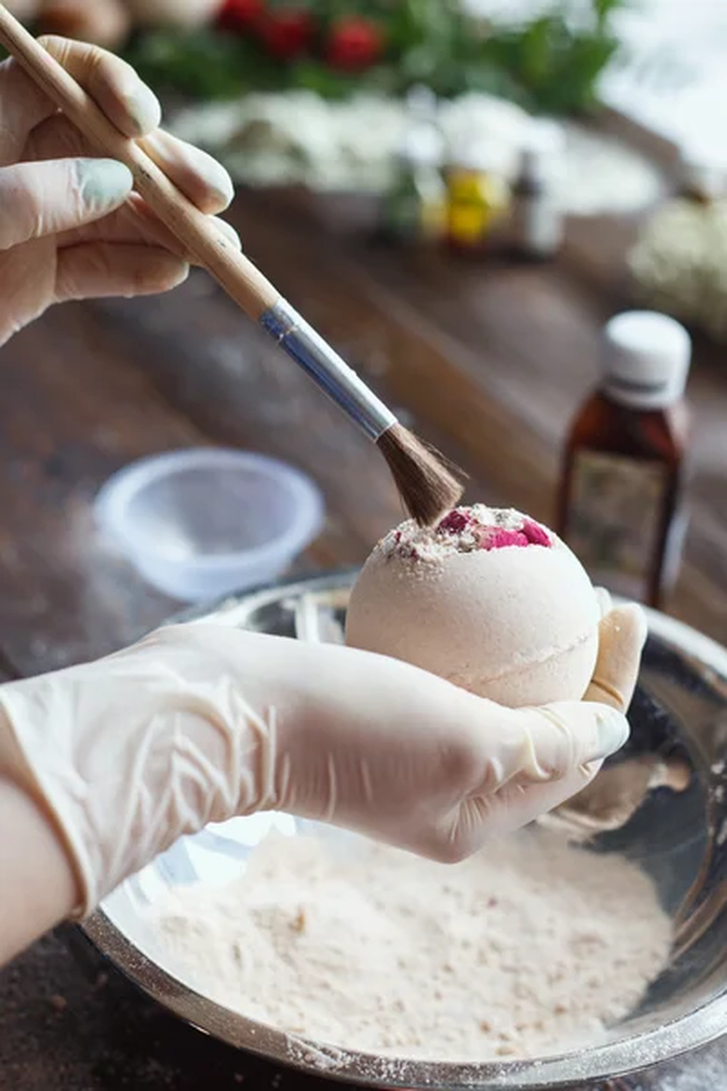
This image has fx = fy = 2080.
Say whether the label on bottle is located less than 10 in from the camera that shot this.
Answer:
No
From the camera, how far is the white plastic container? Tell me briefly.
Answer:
32.5 in or so.
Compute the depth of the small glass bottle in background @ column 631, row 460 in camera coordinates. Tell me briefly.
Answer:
Depth: 29.4 in.
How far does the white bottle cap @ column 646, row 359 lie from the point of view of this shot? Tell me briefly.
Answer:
It's 28.3 in away.
